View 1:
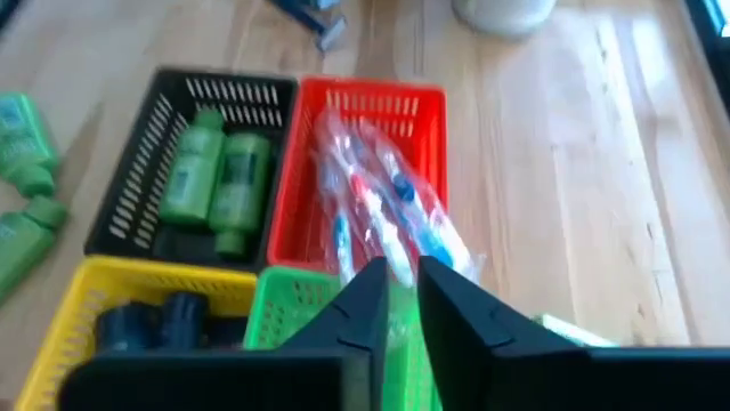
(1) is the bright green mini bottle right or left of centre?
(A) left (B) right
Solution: A
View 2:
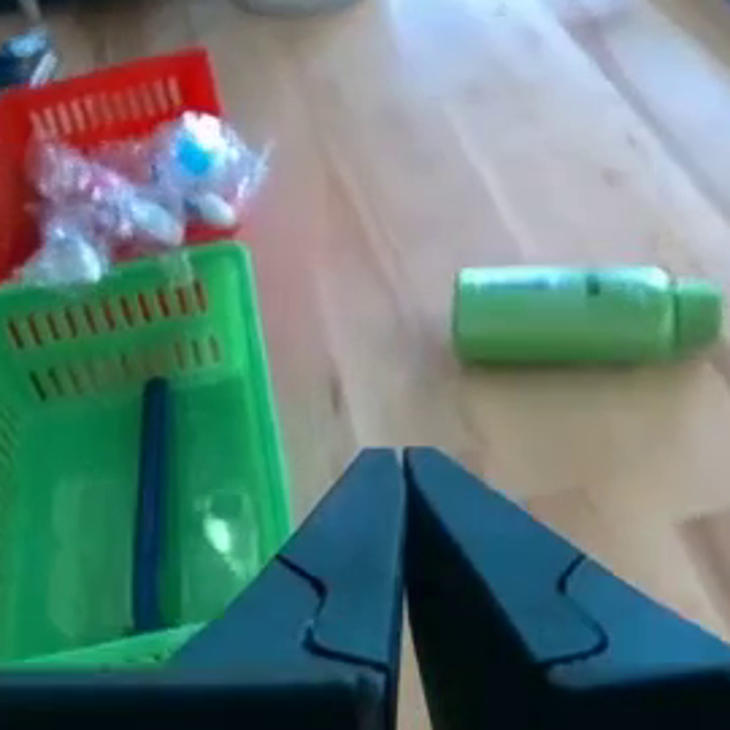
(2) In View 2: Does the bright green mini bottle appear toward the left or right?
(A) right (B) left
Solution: A
